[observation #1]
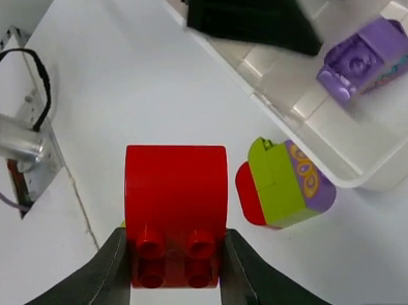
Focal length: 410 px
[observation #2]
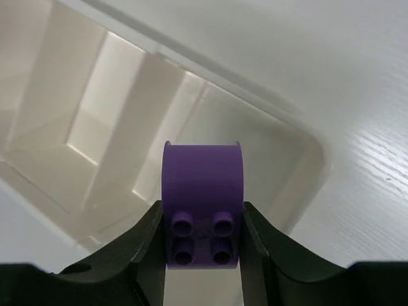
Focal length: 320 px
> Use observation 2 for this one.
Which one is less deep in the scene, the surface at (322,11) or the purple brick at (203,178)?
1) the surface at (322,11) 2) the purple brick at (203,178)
2
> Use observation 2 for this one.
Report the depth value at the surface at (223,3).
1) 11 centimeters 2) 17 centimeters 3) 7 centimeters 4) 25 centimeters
4
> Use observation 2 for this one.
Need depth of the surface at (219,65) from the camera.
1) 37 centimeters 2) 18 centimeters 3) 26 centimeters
3
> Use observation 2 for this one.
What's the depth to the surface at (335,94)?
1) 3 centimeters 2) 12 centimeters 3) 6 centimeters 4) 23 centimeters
4
